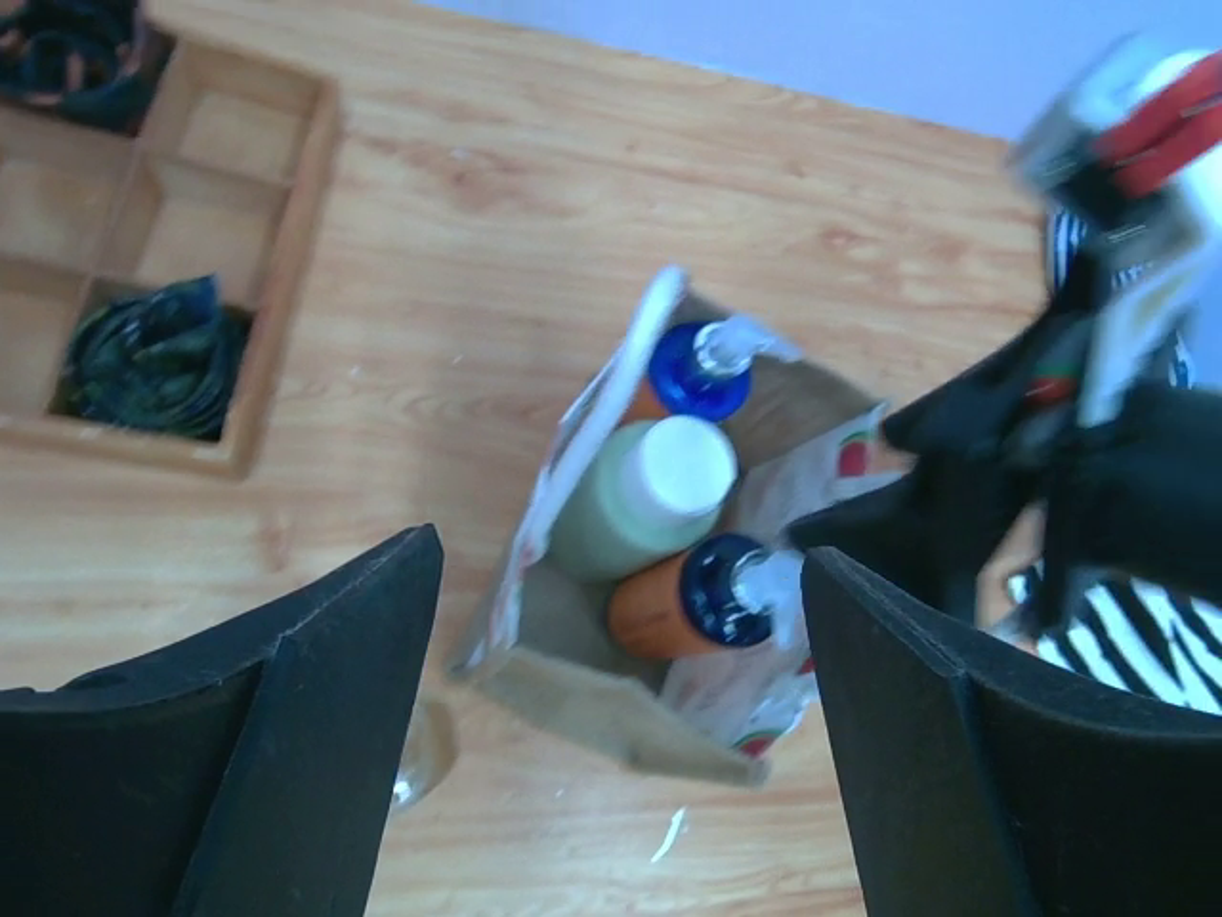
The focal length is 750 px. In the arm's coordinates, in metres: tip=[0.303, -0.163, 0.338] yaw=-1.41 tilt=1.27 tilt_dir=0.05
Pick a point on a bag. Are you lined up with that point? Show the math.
Bag: at (531, 669)
Going straight down, the gripper lands at: (445, 687)
Offset right in the image ≈ 0.023 m
Offset up in the image ≈ -0.002 m
Image right, in the arm's axes = (cos(yaw), sin(yaw)) = (cos(-1.41), sin(-1.41)) = (0.160, -0.987)
Image up, in the arm's axes = (-sin(yaw), cos(yaw)) = (0.987, 0.160)
Move = offset right · image right + offset up · image up = 0.023 · (0.160, -0.987) + (-0.002) · (0.987, 0.160) = (0.002, -0.023) m
Target = tip + move = (0.303, -0.163) + (0.002, -0.023) = (0.305, -0.186) m
Distance to move = √(0.002² + (-0.023)²) = 0.023 m
Lined up (within 0.02 m)? 0.023 ≥ 0.02, so no
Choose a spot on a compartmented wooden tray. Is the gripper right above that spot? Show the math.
Compartmented wooden tray: at (214, 190)
Going straight down, the gripper lands at: (445, 687)
Offset right in the image ≈ -0.174 m
Offset up in the image ≈ 0.278 m
Image right, in the arm's axes = (cos(yaw), sin(yaw)) = (cos(-1.41), sin(-1.41)) = (0.160, -0.987)
Image up, in the arm's axes = (-sin(yaw), cos(yaw)) = (0.987, 0.160)
Move = offset right · image right + offset up · image up = -0.174 · (0.160, -0.987) + 0.278 · (0.987, 0.160) = (0.247, 0.216) m
Target = tip + move = (0.303, -0.163) + (0.247, 0.216) = (0.550, 0.053) m
Distance to move = √(0.247² + 0.216²) = 0.328 m
Lined up (within 0.02 m)? 0.328 ≥ 0.02, so no
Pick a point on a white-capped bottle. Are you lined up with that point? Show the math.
White-capped bottle: at (652, 495)
Going straight down, the gripper lands at: (445, 687)
Offset right in the image ≈ 0.067 m
Offset up in the image ≈ 0.074 m
Image right, in the arm's axes = (cos(yaw), sin(yaw)) = (cos(-1.41), sin(-1.41)) = (0.160, -0.987)
Image up, in the arm's axes = (-sin(yaw), cos(yaw)) = (0.987, 0.160)
Move = offset right · image right + offset up · image up = 0.067 · (0.160, -0.987) + 0.074 · (0.987, 0.160) = (0.084, -0.054) m
Target = tip + move = (0.303, -0.163) + (0.084, -0.054) = (0.387, -0.217) m
Distance to move = √(0.084² + (-0.054)²) = 0.100 m
Lined up (within 0.02 m)? 0.100 ≥ 0.02, so no
